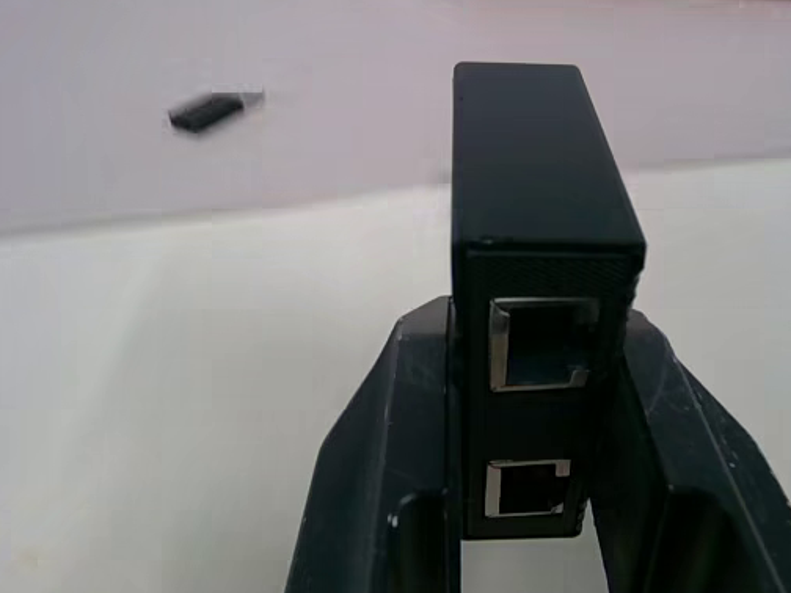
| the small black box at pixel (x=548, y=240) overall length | 6.6 centimeters. |
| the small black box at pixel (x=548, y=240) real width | 1.8 centimeters. |
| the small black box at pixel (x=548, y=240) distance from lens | 6.1 centimeters. |
